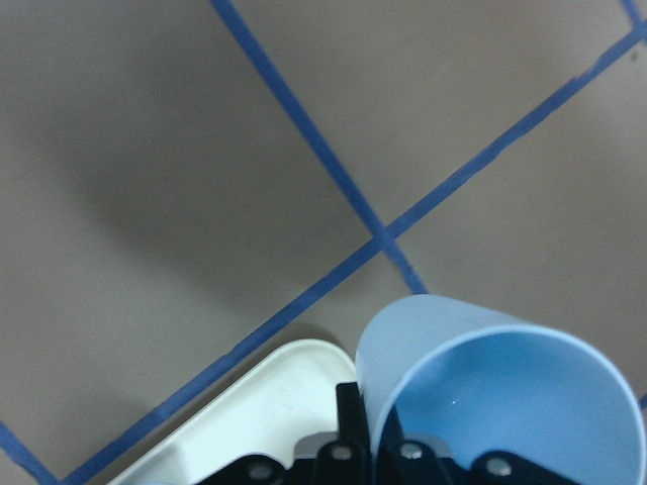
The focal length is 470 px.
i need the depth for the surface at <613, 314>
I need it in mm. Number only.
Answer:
355
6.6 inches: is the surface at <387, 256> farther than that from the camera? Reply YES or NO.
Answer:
YES
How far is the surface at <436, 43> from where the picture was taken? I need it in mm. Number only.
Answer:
301
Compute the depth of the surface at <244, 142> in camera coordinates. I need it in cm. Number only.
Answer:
27.7
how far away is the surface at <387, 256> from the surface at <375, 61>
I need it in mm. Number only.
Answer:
123
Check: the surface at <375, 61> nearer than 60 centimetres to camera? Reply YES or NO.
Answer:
YES
